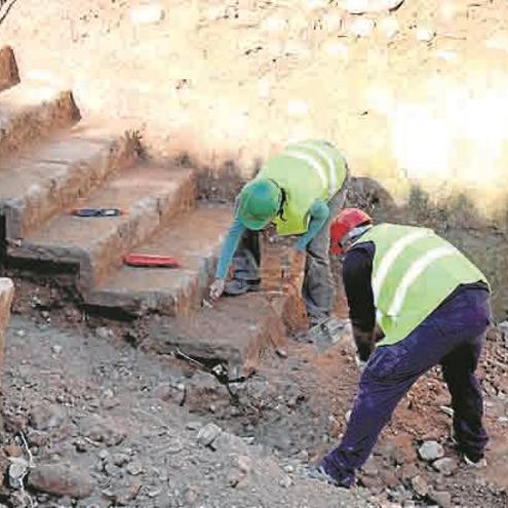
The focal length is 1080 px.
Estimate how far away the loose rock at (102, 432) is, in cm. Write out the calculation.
Opposite edges: (79, 421), (125, 437)
Actual span ≈ 18.9 cm
Span in the image = √((125 - 79)² + (437 - 421)²) = 49 px
Depth = focal length · actual span / span in the image = 1080 · 18.9 / 49 = 416.6 cm
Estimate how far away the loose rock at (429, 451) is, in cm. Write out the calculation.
Opposite edges: (417, 451), (444, 451)
Actual span ≈ 12.5 cm
Span in the image = 444 - 417 = 27 px
Depth = focal length · actual span / span in the image = 1080 · 12.5 / 27 = 500.0 cm
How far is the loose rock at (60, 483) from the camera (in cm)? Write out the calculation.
Opposite edges: (28, 473), (94, 487)
Actual span ≈ 23.6 cm
Span in the image = √((94 - 28)² + (487 - 473)²) = 67 px
Depth = focal length · actual span / span in the image = 1080 · 23.6 / 67 = 380.4 cm
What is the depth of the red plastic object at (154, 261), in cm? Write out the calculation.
Opposite edges: (122, 259), (179, 261)
Actual span ≈ 30.0 cm
Span in the image = √((179 - 122)² + (261 - 259)²) = 57 px
Depth = focal length · actual span / span in the image = 1080 · 30.0 / 57 = 568.4 cm
